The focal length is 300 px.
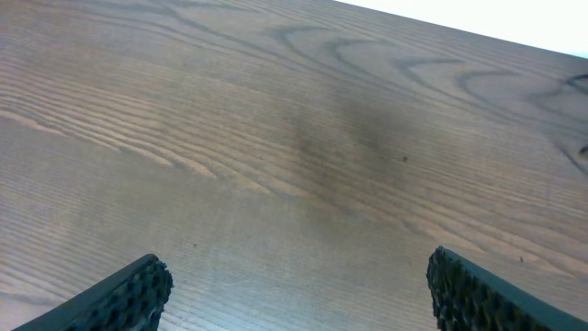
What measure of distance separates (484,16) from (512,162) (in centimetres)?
23.4

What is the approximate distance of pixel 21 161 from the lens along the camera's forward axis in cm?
37.9

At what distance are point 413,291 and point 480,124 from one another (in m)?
0.253

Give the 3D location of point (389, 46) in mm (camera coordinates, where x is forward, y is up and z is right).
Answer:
(469, 188, 146)

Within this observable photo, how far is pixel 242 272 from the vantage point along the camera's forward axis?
34.1cm

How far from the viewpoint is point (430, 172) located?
1.290ft

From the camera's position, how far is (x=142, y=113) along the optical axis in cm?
41.1

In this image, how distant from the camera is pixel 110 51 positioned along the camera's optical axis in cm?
44.7

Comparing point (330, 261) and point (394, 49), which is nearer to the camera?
point (330, 261)

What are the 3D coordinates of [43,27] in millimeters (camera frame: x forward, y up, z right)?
(460, 215, -394)

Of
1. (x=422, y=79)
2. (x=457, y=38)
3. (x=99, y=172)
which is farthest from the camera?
(x=457, y=38)

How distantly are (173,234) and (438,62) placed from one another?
45.2cm

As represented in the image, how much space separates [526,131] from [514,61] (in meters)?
0.126

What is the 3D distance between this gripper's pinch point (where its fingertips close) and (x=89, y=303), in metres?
0.054

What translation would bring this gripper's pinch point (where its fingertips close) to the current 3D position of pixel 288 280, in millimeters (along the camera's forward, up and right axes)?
(244, -98, -9)

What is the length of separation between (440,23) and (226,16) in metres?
0.351

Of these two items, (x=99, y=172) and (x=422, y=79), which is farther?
(x=422, y=79)

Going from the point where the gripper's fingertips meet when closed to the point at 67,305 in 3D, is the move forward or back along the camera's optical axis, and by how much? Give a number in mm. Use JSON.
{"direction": "back", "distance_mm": 34}

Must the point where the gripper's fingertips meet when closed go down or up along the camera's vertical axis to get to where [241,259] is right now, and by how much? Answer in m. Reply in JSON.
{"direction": "down", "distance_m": 0.076}

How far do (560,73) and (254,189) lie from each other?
505 millimetres

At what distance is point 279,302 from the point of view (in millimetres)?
331

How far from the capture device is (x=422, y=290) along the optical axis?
34.0 centimetres

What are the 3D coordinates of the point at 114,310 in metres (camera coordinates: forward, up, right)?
(0.070, -0.034, -0.043)

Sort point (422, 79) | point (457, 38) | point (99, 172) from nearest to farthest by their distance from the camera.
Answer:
point (99, 172), point (422, 79), point (457, 38)

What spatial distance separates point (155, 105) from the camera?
0.416 m

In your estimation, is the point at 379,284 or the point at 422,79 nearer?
the point at 379,284

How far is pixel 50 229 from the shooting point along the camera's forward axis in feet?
1.150
